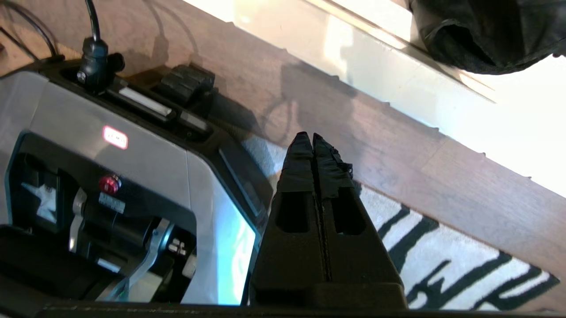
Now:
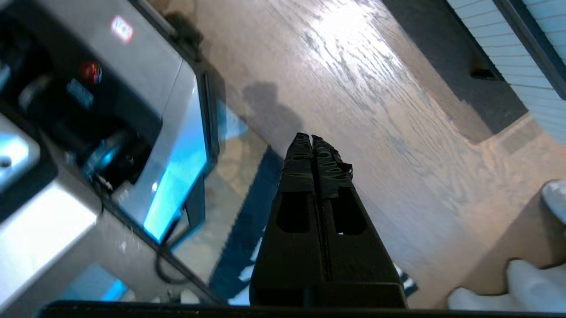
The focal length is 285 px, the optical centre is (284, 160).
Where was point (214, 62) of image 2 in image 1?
[235, 98]
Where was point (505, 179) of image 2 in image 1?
out of view
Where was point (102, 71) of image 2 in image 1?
[121, 180]
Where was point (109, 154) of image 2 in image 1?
[166, 236]
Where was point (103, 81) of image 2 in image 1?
[126, 188]
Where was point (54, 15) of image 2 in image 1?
[56, 143]
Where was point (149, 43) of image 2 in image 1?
[147, 143]
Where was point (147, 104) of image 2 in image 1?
[172, 201]
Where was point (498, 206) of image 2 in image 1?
out of view
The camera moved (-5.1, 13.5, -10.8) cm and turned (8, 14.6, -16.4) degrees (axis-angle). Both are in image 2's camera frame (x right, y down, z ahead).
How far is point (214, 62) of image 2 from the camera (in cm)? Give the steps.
Same point in image 1: (235, 98)
Lens distortion: small
Without the rotation = (235, 98) rotated by (-8, -14.6, 16.4) degrees = (174, 113)
Shift in y = 113 − 62 = 51 px
Pixels from centre = 113 − 160 = -47 px
Depth = (focal length × move down − pixels from centre × move ahead) ÷ shift = (285 × 13.5 − (-47) × (-10.8)) ÷ 51 = (3847.5 − 507.6) ÷ 51 = 3339.9 ÷ 51 = 65.5 cm
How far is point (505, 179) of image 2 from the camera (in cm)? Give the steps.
Same point in image 1: out of view, so can't triangulate
Depth by eye ≈ 69.3 cm
